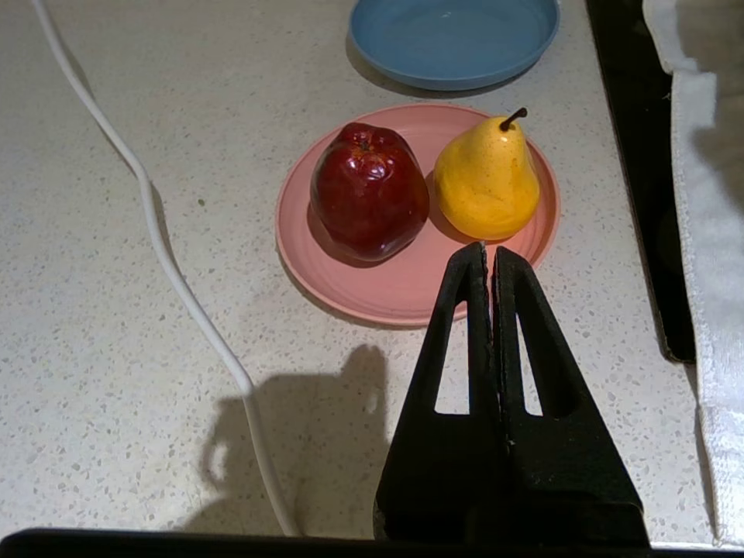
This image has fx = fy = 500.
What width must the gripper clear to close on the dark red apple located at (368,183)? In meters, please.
About 0.066 m.
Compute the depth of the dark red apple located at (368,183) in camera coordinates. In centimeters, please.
Looks like 28.1 cm.
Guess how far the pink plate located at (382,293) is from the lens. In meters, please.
Its depth is about 0.328 m.
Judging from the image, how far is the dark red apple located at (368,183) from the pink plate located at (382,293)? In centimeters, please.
Close to 7.8 cm.
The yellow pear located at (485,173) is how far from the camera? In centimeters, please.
Around 29.5 cm.
